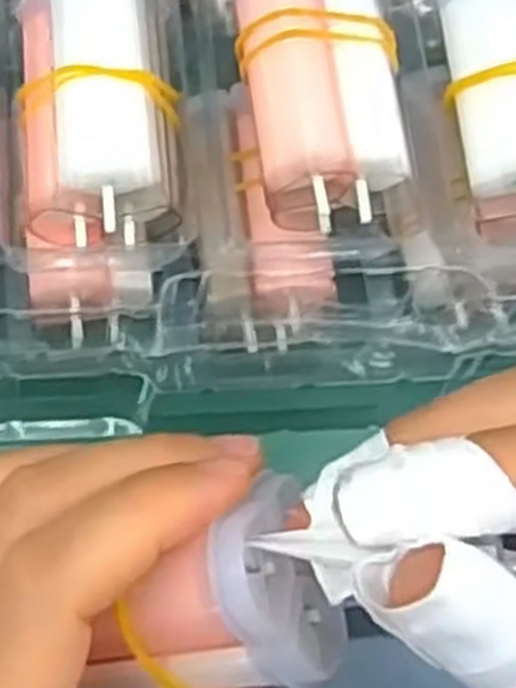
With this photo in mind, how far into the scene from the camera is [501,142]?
23.2cm

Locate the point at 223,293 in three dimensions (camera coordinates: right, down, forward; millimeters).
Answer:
(-9, -13, 249)

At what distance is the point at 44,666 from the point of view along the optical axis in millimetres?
159

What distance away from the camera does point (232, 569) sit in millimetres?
173

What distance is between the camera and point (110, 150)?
0.689ft

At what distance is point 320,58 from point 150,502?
0.364 feet

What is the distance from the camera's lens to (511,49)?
23.6 cm

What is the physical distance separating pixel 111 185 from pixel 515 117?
95 millimetres

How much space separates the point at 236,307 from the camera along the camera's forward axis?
25.0 cm

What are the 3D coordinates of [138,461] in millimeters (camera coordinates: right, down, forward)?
(-23, 22, 187)

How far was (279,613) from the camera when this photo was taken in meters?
0.179

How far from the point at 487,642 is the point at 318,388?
0.119 metres

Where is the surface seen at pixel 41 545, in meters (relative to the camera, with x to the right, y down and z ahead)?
(-0.036, 0.033, 0.162)

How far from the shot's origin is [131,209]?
222 mm

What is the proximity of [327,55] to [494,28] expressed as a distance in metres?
0.045

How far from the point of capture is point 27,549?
162mm
